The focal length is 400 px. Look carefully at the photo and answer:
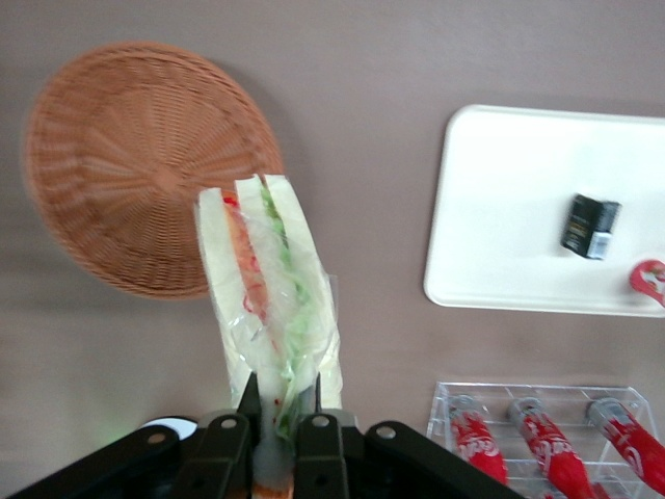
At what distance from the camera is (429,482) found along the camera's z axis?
0.299 feet

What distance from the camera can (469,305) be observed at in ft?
1.886

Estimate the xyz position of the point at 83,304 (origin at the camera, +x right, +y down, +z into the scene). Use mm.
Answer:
(-359, 70, 572)

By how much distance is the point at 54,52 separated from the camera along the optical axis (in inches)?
18.22

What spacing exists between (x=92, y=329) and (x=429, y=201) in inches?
20.22

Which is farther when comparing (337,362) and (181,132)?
(181,132)

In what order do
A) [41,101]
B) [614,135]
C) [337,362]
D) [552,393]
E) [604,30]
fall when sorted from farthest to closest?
[552,393]
[614,135]
[604,30]
[41,101]
[337,362]

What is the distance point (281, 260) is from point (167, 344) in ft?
1.676

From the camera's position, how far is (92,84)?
0.442 metres

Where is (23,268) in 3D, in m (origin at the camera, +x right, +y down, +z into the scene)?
(-0.430, 0.019, 0.552)

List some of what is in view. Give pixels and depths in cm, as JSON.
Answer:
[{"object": "sandwich", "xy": [268, 301], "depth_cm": 14.9}]

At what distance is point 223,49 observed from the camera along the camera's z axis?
0.463 meters

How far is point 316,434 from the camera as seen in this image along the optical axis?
11.0 centimetres

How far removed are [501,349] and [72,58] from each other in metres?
0.683

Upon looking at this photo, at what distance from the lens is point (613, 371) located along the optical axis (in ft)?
2.035

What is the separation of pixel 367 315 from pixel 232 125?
0.313 meters

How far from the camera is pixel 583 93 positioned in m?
0.484

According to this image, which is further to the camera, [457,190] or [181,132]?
[457,190]
